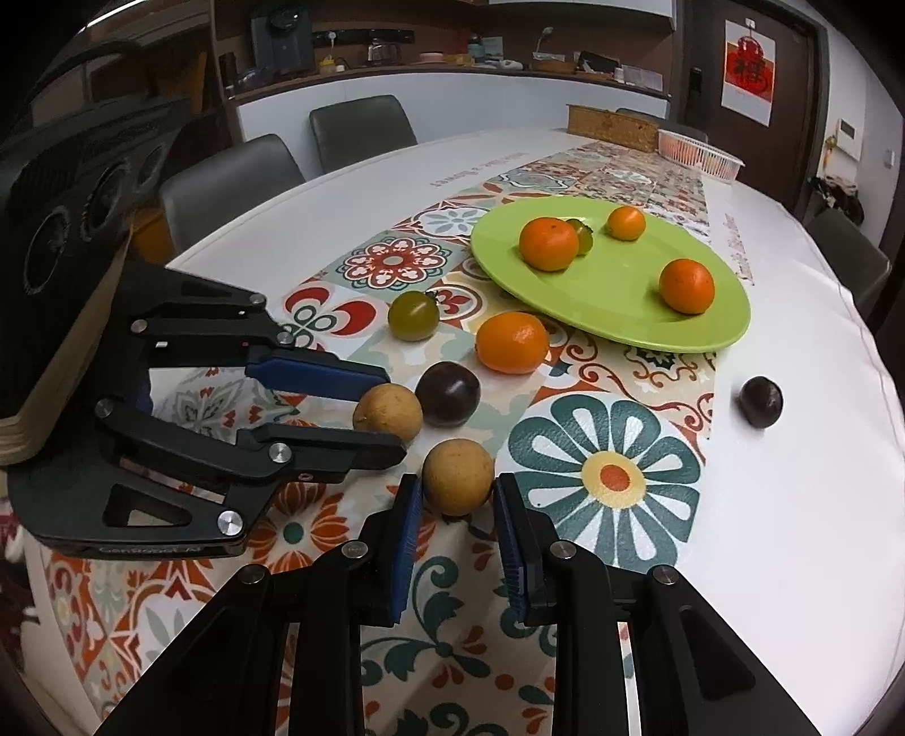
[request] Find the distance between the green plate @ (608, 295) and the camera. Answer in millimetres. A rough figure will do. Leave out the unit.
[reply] 210
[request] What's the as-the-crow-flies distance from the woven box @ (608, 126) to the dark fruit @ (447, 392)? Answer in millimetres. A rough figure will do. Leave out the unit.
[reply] 1005
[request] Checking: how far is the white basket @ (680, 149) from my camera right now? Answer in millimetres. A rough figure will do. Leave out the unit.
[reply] 592
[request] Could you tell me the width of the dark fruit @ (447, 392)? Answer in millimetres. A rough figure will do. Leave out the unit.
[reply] 26
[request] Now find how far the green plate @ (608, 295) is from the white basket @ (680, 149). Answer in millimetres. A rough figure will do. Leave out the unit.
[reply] 814
